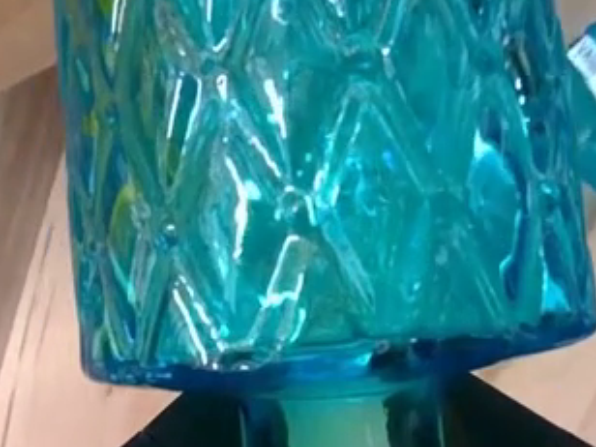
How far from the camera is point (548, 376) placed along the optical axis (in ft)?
0.951

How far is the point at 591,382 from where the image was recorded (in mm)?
301

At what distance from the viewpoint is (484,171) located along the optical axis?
0.067m

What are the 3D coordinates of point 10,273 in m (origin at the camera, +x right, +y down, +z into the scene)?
(-0.091, 0.016, 0.196)

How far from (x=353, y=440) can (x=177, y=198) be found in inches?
1.25

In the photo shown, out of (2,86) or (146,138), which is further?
(2,86)

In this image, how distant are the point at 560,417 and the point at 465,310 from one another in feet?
0.910

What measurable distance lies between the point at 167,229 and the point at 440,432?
4.3 centimetres

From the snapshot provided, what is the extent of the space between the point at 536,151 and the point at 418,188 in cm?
1.8

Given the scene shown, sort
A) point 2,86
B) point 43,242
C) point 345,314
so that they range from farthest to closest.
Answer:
point 43,242 > point 2,86 > point 345,314

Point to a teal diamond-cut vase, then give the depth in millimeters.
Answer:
(322,134), 62 millimeters

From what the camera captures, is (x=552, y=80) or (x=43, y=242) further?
(x=43, y=242)

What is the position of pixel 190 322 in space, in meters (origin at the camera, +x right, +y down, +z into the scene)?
(-0.011, 0.010, 0.061)

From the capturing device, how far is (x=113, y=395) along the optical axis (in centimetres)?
22.0

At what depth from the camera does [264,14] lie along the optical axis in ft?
0.209

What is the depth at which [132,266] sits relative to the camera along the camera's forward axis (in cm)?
6.5

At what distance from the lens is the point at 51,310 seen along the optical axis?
20.4 cm

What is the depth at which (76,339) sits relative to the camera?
0.210m
